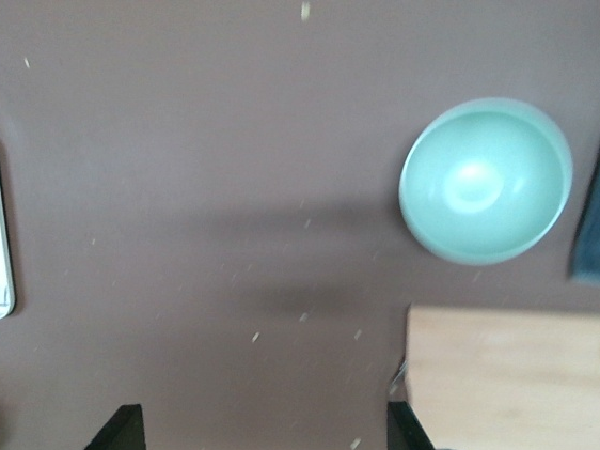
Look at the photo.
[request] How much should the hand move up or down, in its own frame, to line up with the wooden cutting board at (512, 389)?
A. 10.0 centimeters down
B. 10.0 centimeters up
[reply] A
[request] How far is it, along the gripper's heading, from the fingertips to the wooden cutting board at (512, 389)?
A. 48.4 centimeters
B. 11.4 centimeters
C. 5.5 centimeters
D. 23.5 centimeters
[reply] D
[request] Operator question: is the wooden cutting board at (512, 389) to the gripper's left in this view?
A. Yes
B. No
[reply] B
